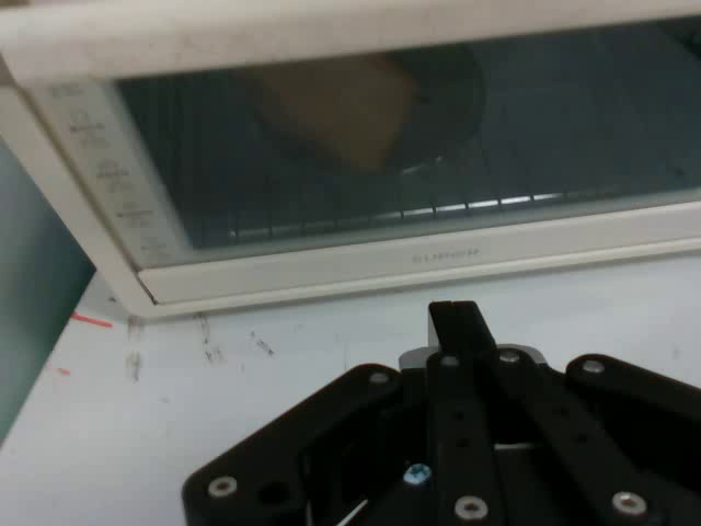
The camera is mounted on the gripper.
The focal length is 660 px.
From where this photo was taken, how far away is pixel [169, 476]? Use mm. Approximately 416mm.
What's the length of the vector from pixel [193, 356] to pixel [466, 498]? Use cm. Approximately 39.0cm.
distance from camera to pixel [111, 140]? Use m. Approximately 0.321m.
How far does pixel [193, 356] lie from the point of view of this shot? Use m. Approximately 0.465m.
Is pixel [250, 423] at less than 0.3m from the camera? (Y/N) N.
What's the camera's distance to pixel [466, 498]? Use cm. Approximately 9.7cm.
